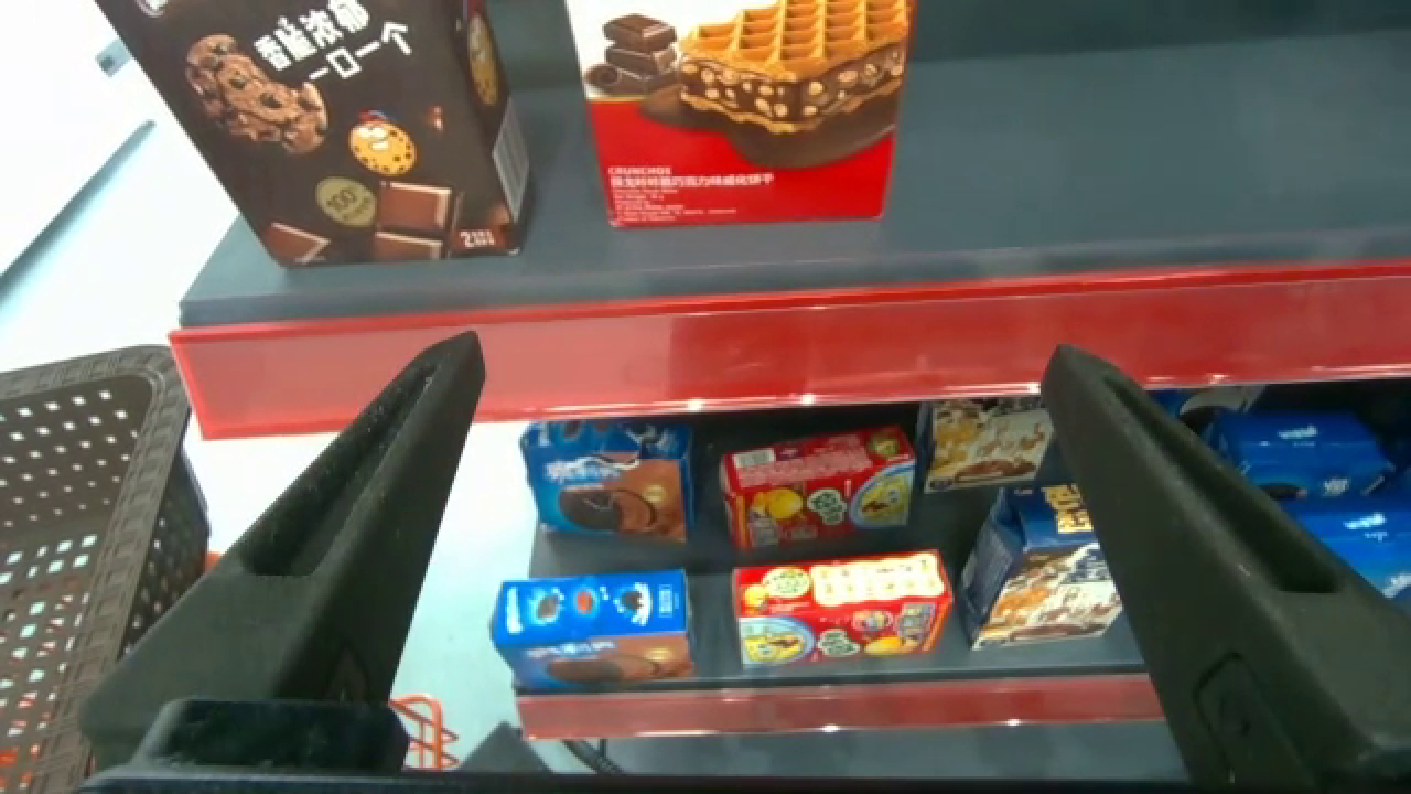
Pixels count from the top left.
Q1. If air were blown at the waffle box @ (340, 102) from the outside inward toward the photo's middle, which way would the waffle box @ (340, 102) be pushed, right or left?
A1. Right

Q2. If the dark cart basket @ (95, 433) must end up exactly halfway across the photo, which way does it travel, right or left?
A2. Right

